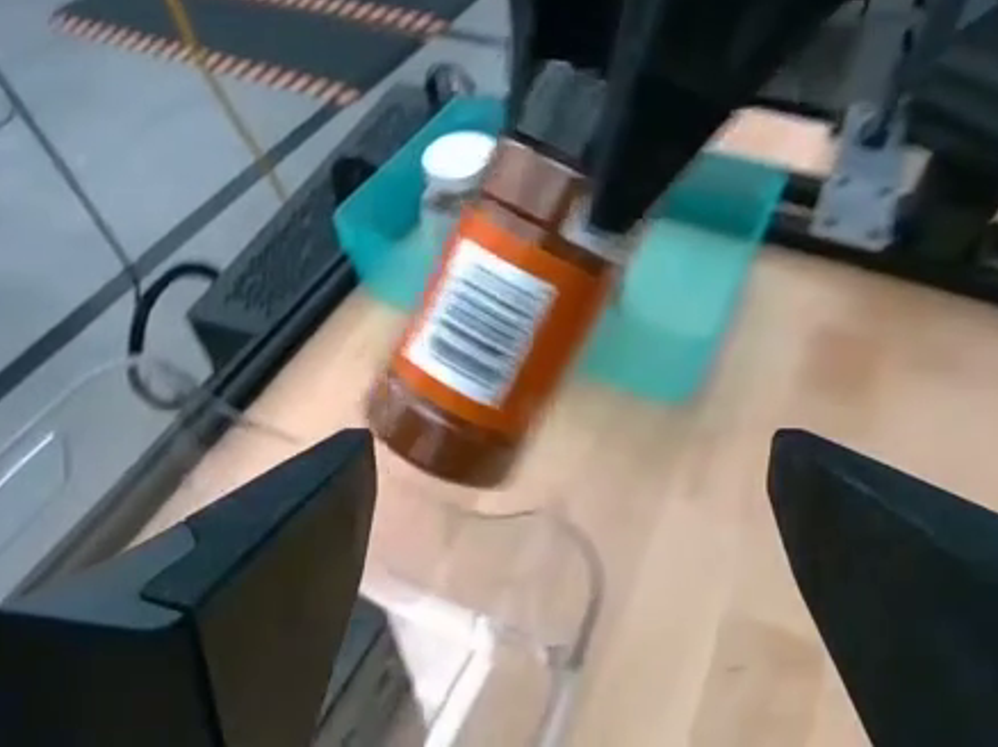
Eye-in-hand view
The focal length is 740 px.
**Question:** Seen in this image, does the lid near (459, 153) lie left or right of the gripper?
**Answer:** left

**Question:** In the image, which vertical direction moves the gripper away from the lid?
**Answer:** down

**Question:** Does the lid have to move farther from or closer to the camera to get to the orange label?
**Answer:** closer

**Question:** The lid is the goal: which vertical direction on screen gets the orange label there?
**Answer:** up

